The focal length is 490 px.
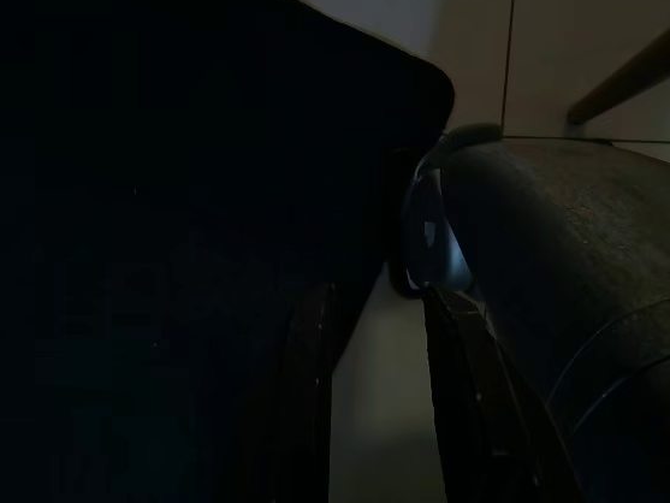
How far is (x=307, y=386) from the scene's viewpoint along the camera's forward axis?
7.5cm

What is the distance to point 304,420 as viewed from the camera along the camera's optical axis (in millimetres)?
71

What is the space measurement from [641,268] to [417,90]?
1.712 ft

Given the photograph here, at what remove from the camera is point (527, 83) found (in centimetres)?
57.9

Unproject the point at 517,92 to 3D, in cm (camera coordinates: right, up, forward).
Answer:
(21.9, 19.2, 57.9)

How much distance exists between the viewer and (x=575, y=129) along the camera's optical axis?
0.59 metres

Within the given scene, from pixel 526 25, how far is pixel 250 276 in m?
0.44

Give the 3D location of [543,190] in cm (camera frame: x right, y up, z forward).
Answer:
(7.3, 2.1, 17.1)

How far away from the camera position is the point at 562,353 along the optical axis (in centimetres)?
12.4

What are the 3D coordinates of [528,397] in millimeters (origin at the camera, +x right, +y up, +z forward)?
(30, -22, 74)

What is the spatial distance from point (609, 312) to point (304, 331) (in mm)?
80

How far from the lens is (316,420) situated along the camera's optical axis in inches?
2.83

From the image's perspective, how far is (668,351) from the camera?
111 mm

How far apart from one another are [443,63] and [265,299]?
1.163 feet

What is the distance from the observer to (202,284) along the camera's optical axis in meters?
0.58

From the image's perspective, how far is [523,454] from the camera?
67mm
